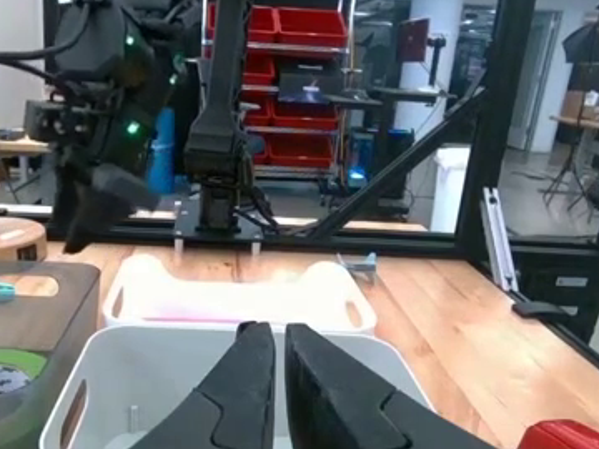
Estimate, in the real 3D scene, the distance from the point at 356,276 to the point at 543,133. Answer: Estimated: 4.466 metres.
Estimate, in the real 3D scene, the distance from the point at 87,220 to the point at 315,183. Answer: Estimated: 4.227 metres.
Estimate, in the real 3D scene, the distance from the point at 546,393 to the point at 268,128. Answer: Estimated: 4.230 metres.
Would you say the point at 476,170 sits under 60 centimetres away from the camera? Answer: no
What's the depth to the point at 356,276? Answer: Somewhere near 0.699 metres.
